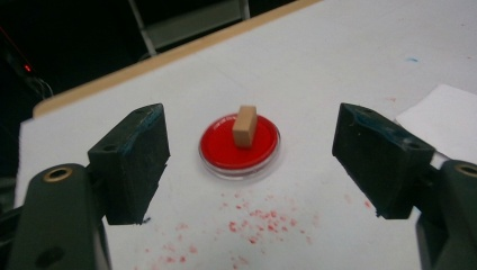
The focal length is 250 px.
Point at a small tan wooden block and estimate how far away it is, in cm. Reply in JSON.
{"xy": [244, 127], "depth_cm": 21.3}
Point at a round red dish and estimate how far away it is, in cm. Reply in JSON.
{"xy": [227, 159], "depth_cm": 22.2}
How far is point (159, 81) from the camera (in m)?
0.372
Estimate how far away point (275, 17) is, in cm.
52.2
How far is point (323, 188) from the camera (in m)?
0.202
